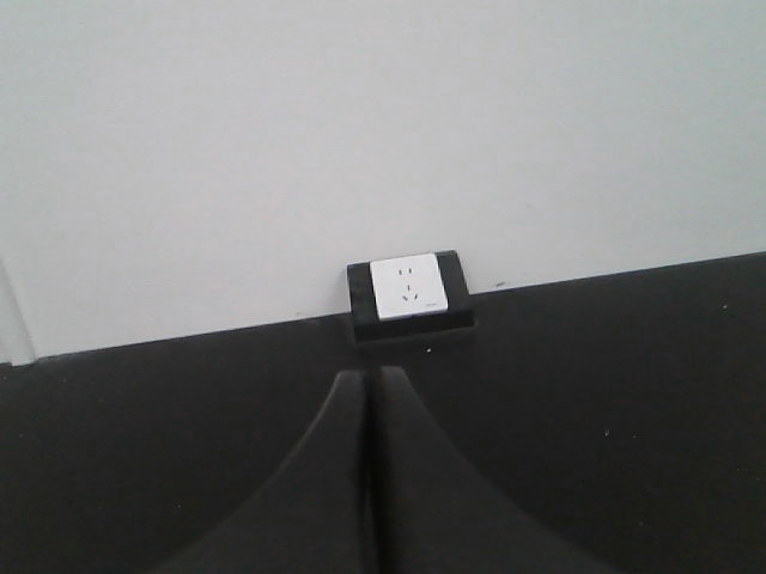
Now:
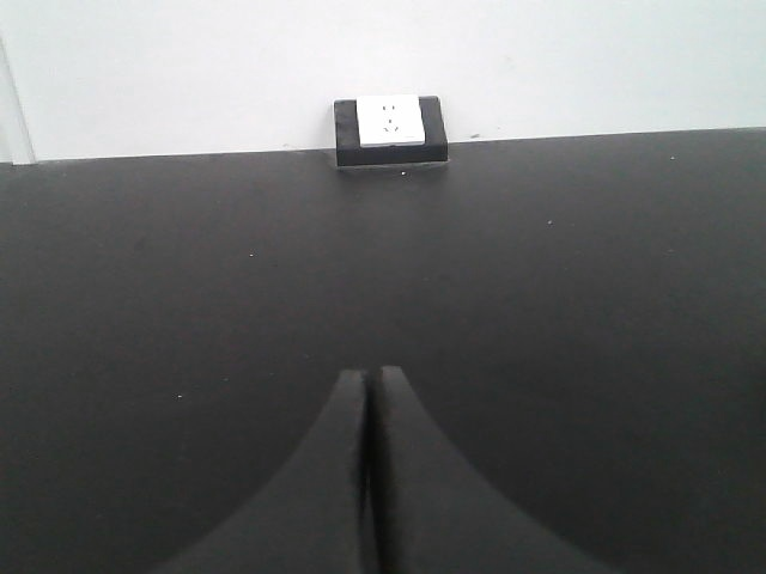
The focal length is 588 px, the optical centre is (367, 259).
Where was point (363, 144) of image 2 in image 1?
[381, 317]
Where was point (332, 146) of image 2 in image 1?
[348, 312]
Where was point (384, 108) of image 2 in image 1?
[401, 272]
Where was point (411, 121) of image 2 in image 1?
[430, 285]
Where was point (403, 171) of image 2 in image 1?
[428, 347]
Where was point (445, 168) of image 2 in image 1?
[473, 337]
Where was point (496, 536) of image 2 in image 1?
on the gripper
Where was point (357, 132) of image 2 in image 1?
[374, 302]
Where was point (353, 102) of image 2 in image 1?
[367, 265]
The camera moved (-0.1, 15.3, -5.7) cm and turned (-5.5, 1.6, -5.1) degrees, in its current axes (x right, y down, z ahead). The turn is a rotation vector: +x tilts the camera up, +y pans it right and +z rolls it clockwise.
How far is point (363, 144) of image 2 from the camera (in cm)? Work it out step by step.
Same point in image 1: (381, 317)
Lens distortion: small
Without the rotation = (381, 317) rotated by (5.5, -1.6, 5.1) degrees = (362, 261)
Shift in y = 261 - 144 = 117 px
Pixels from centre = 261 - 259 = 2 px
Depth = (focal length * move down - pixels from centre * move ahead) / shift = (588 * 15.3 - 2 * (-5.7)) / 117 = (8996.4 - (-11.4)) / 117 = 9007.8 / 117 = 77.0 cm
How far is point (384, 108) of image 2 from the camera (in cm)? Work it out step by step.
Same point in image 1: (401, 272)
Lens distortion: small
Without the rotation = (401, 272) rotated by (5.5, -1.6, 5.1) degrees = (386, 218)
Shift in y = 218 - 108 = 110 px
Pixels from centre = 218 - 259 = -41 px
Depth = (focal length * move down - pixels from centre * move ahead) / shift = (588 * 15.3 - (-41) * (-5.7)) / 110 = (8996.4 - 233.7) / 110 = 8762.7 / 110 = 79.7 cm
